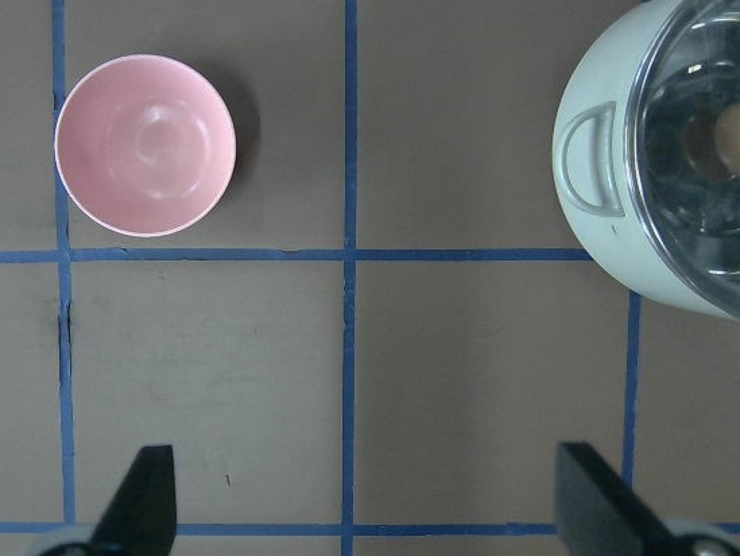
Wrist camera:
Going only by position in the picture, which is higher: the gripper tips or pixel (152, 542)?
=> the gripper tips
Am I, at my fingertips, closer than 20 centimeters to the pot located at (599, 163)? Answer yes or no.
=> no
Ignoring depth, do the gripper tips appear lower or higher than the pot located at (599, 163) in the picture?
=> lower
